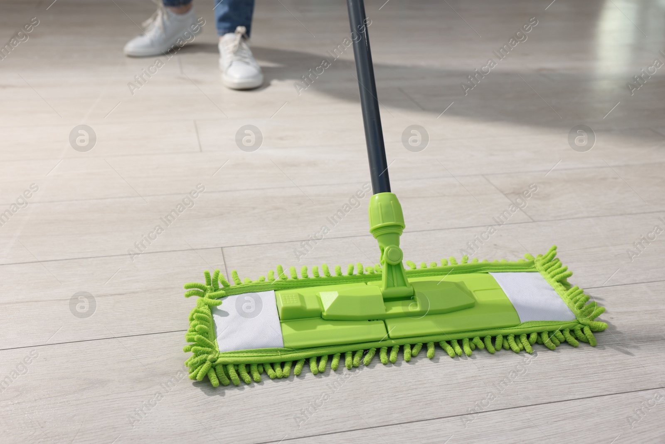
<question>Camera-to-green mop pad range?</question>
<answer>1.05 meters</answer>
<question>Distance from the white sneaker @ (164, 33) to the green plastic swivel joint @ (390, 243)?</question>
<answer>1.42 meters</answer>
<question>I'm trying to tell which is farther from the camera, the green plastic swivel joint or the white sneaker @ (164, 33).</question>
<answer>the white sneaker</answer>
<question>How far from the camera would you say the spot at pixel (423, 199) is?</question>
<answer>1.41 meters</answer>
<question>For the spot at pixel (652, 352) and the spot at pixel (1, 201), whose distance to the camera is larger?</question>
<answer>the spot at pixel (1, 201)</answer>
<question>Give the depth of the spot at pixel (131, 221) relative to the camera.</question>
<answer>1.32 meters</answer>
